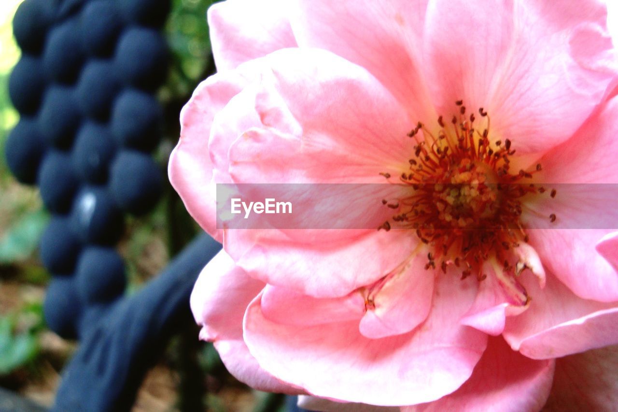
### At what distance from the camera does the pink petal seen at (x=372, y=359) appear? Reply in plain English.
It's about 146 millimeters away.

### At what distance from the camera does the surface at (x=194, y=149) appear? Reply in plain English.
It's about 153 millimeters away.

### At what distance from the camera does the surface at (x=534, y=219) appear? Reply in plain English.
It's about 153 millimeters away.

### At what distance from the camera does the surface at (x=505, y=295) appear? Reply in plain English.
It's about 148 millimeters away.

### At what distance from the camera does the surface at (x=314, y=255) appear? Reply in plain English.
It's about 151 millimeters away.

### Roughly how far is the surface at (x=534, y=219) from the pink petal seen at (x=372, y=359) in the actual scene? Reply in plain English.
Somewhere around 38 millimeters.

